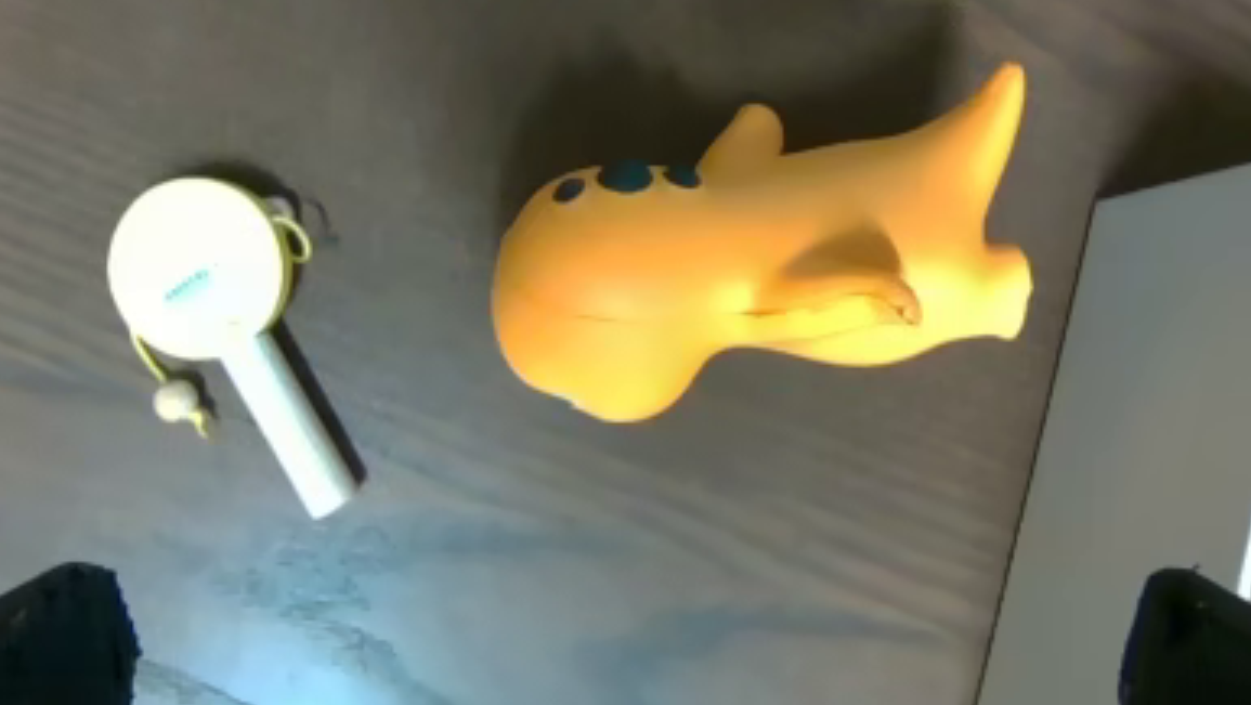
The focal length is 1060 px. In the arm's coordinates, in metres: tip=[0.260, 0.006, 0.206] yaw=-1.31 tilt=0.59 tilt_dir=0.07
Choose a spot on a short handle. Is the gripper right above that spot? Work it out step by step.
Short handle: pixel (261, 375)
Spot straight below the gripper: (511, 452)
Offset right in the picture ≈ -0.071 m
Offset up in the picture ≈ 0.022 m
Picture right, in the arm's axes = (cos(yaw), sin(yaw)) = (cos(-1.31), sin(-1.31)) = (0.258, -0.966)
Picture up, in the arm's axes = (-sin(yaw), cos(yaw)) = (0.966, 0.258)
Move = offset right × picture right + offset up × picture up = -0.071 × (0.258, -0.966) + 0.022 × (0.966, 0.258) = (0.003, 0.074) m
New position = tip + move = (0.260, 0.006) + (0.003, 0.074) = (0.263, 0.080) m
Distance to move = √(0.003² + 0.074²) = 0.074 m
Lined up (within 0.02 m)? 0.074 ≥ 0.02, so no
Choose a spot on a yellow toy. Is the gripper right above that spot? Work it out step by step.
Yellow toy: pixel (810, 251)
Spot straight below the gripper: (511, 452)
Offset right in the picture ≈ 0.068 m
Offset up in the picture ≈ 0.054 m
Picture right, in the arm's axes = (cos(yaw), sin(yaw)) = (cos(-1.31), sin(-1.31)) = (0.258, -0.966)
Picture up, in the arm's axes = (-sin(yaw), cos(yaw)) = (0.966, 0.258)
Move = offset right × picture right + offset up × picture up = 0.068 × (0.258, -0.966) + 0.054 × (0.966, 0.258) = (0.070, -0.052) m
New position = tip + move = (0.260, 0.006) + (0.070, -0.052) = (0.330, -0.046) m
Distance to move = √(0.070² + (-0.052)²) = 0.087 m
Lined up (within 0.02 m)? 0.087 ≥ 0.02, so no
